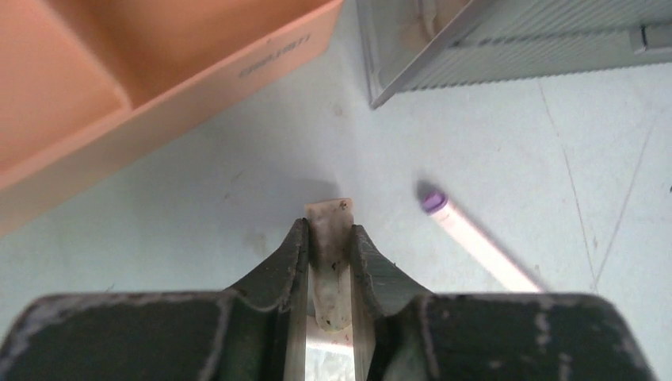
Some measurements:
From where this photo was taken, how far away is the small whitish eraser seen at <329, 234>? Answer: Roughly 0.140 metres.
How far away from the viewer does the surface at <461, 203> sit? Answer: The depth is 0.170 metres.
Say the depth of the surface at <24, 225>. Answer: 0.135 metres or so.
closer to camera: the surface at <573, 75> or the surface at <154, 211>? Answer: It looks like the surface at <154, 211> is nearer.
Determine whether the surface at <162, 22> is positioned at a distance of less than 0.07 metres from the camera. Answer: no
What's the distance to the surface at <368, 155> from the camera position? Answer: The surface at <368, 155> sits about 0.162 metres away.
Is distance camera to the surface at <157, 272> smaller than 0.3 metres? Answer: yes
